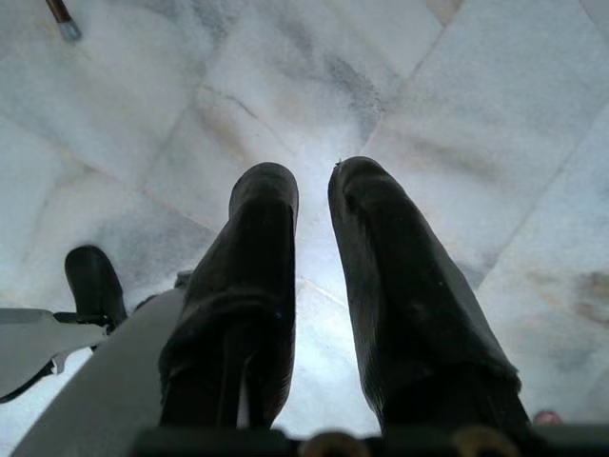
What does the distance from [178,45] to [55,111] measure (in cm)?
21.3

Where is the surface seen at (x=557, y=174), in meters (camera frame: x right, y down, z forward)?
(0.476, -0.093, 0.702)

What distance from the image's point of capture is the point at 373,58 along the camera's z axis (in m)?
0.636

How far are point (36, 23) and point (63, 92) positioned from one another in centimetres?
10.8

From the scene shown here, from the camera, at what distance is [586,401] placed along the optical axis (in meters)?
0.736

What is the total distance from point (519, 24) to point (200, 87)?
1.831 ft

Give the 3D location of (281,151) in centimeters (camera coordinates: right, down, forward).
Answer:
(-3.1, -12.0, 63.2)

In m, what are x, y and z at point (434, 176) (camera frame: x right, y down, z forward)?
(0.236, -0.085, 0.672)

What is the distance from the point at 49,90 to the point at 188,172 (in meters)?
0.240

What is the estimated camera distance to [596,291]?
72.6 cm

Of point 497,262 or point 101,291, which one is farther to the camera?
point 497,262

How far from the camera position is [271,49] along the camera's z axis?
0.615 meters

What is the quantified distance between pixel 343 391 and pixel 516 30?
2.286 feet

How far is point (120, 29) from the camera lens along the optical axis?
592 mm

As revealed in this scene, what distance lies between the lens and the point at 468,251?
69.0 cm

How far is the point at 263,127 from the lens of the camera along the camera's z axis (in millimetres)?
625

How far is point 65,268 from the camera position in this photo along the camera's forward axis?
1.938 feet

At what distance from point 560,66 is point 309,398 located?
73.8 cm

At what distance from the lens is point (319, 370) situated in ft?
2.164

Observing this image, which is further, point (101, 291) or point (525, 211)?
point (525, 211)
